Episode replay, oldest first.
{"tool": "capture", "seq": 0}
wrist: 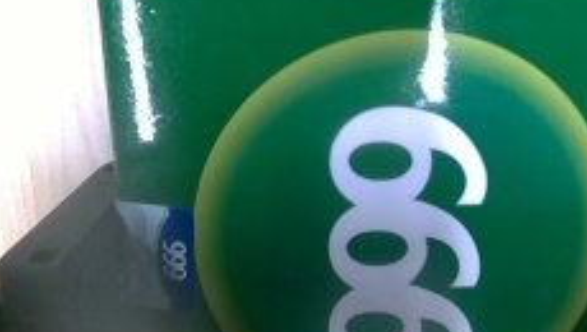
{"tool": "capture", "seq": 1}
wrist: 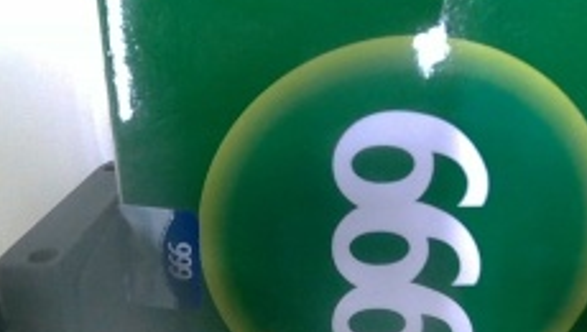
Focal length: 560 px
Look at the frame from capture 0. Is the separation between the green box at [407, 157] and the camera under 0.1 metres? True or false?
True.
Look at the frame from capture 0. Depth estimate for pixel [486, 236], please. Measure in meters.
0.074 metres.
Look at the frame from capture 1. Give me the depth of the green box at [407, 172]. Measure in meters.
0.073 metres.
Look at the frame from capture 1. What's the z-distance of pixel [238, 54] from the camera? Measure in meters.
0.070 metres.
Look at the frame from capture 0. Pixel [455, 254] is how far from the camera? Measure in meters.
0.075 metres.
